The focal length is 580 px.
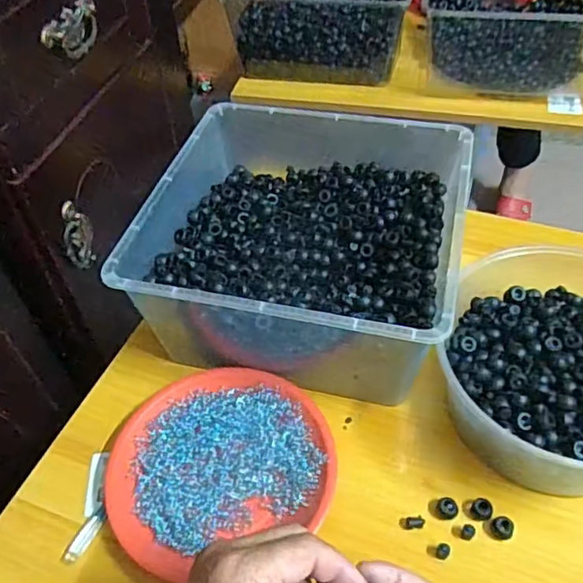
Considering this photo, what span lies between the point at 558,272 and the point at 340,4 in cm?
68.8

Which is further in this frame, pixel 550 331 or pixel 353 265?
pixel 353 265

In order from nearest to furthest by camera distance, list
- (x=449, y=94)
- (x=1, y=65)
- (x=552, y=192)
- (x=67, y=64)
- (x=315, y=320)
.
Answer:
1. (x=315, y=320)
2. (x=1, y=65)
3. (x=67, y=64)
4. (x=449, y=94)
5. (x=552, y=192)

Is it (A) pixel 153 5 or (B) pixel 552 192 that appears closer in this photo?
(A) pixel 153 5

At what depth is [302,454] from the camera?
0.517 meters

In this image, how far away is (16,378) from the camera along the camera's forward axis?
65.0 cm

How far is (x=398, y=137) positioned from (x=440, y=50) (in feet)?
1.489

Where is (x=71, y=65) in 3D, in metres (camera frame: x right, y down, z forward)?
(-0.226, -0.232, 0.600)

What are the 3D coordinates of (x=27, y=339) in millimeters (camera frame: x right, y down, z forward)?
(-293, 54, 648)

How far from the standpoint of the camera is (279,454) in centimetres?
52.1

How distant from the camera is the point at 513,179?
1.440m

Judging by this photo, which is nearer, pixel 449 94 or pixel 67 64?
pixel 67 64

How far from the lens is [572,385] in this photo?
49.9 centimetres

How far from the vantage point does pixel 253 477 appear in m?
0.513

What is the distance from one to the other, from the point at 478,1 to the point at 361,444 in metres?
0.898

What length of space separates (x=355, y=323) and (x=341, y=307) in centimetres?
7.7

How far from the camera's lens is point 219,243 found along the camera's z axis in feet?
2.071

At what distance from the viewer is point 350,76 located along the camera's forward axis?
98.3 cm

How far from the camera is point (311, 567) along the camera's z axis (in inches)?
12.17

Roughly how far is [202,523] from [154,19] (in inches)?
23.43

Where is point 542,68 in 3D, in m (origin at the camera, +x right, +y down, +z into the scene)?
(0.414, -0.369, 0.965)

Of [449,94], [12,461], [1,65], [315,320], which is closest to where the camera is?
[315,320]

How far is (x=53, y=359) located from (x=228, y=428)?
0.274m
